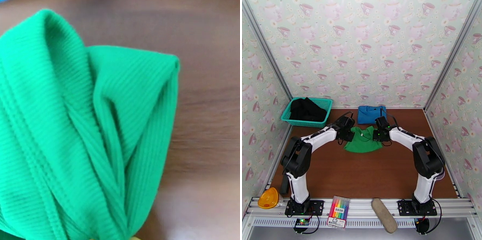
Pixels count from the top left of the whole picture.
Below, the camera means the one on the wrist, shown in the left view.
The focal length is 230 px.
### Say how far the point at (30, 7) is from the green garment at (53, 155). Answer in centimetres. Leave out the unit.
14.1

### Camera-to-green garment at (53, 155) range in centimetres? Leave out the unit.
8.0

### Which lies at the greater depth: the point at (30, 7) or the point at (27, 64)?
point at (30, 7)

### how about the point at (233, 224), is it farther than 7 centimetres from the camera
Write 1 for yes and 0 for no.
1

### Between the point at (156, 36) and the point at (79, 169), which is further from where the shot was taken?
point at (156, 36)

